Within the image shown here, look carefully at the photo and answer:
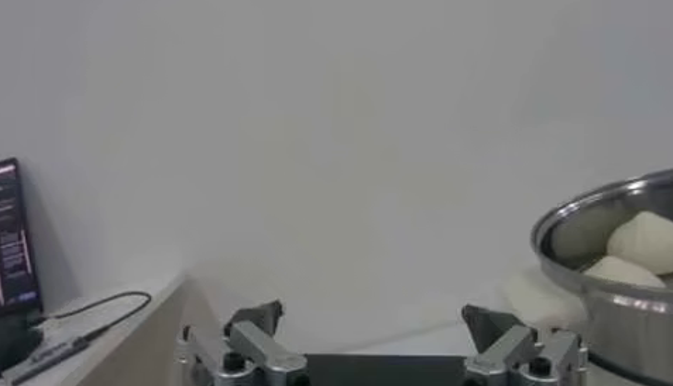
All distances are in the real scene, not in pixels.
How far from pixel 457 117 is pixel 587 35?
0.22 meters

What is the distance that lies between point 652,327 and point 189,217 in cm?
65.5

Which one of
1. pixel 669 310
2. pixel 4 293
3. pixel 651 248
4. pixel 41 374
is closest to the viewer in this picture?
pixel 669 310

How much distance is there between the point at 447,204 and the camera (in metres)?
0.72

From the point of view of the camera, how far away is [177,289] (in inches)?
31.10

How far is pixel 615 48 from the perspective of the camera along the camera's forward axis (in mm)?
662

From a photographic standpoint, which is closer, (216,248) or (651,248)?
(651,248)

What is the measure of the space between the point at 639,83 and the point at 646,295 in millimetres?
506

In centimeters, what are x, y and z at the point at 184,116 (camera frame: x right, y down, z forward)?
(-24.0, -12.1, 74.7)

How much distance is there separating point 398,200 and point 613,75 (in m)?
0.36

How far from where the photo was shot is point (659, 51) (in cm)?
65.5

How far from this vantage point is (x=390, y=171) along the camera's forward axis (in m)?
0.72

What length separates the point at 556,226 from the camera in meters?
0.47

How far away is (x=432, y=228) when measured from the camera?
0.73 metres

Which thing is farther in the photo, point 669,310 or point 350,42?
point 350,42

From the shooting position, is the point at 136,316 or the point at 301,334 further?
the point at 301,334

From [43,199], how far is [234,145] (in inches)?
13.56

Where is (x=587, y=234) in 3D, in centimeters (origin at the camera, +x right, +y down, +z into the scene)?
(26.8, 4.4, 48.3)

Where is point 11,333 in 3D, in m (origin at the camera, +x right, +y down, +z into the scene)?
(-0.397, 0.172, 0.576)

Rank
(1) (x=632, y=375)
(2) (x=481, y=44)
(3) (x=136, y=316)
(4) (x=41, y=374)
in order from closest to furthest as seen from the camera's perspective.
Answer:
(1) (x=632, y=375)
(4) (x=41, y=374)
(3) (x=136, y=316)
(2) (x=481, y=44)

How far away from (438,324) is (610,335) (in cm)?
44.0

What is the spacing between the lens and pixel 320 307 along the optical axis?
76.3cm

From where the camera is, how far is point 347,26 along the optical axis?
701 millimetres
